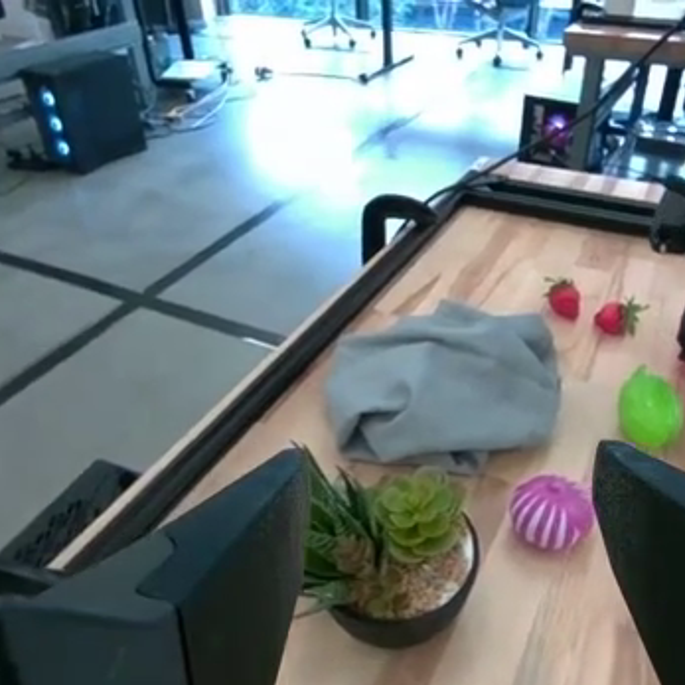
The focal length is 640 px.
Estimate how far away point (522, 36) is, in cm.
485.4
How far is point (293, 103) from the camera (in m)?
4.165
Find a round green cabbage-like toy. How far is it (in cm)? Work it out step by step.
Position in the image: (652, 417)
Opposite edges: (623, 385), (675, 437)
Span in pixels = √((675 - 623)² + (437 - 385)²) = 74 px
Actual span ≈ 5.7 cm
Distance from the camera = focal length × actual span / span in pixels = 640 × 5.7 / 74 = 49.3 cm
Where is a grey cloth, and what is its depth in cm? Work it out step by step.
Position in the image: (443, 383)
Opposite edges: (330, 371), (557, 400)
Span in pixels = √((557 - 330)² + (400 - 371)²) = 229 px
Actual span ≈ 19.5 cm
Distance from the camera = focal length × actual span / span in pixels = 640 × 19.5 / 229 = 54.5 cm
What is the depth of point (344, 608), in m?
0.349
